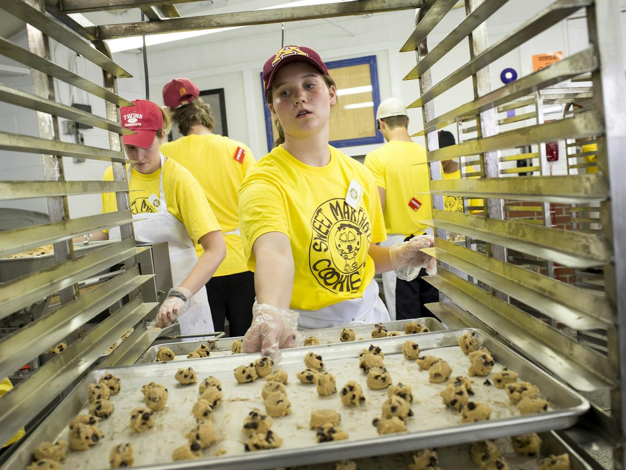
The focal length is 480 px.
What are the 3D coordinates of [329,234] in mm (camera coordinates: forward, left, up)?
(1682, -56, 3)

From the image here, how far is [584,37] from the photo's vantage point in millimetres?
5746

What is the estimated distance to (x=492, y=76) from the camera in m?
5.96

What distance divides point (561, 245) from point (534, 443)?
0.34m

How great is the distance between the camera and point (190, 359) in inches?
48.1

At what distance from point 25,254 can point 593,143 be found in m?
3.67

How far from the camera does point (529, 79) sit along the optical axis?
2.66 ft

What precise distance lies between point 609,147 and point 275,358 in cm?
82

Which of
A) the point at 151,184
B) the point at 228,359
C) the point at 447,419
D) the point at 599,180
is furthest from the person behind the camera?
the point at 151,184

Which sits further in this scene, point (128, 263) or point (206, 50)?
point (206, 50)

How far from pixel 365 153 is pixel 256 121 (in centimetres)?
151

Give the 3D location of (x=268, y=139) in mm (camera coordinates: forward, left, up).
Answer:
(6513, 601, 1277)

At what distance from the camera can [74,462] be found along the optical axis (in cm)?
85

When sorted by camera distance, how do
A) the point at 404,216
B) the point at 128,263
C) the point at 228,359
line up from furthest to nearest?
the point at 404,216, the point at 128,263, the point at 228,359

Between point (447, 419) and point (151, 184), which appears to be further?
point (151, 184)

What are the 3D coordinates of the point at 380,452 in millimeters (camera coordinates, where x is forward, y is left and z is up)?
(715, -100, -322)

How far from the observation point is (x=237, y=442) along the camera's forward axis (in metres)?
0.88

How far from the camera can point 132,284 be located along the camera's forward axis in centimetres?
143

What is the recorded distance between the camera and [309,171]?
5.67 feet

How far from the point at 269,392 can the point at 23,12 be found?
38.0 inches

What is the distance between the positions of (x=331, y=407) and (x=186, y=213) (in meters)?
1.54

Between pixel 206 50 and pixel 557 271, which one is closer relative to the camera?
pixel 557 271

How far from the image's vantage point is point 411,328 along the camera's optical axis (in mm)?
1439
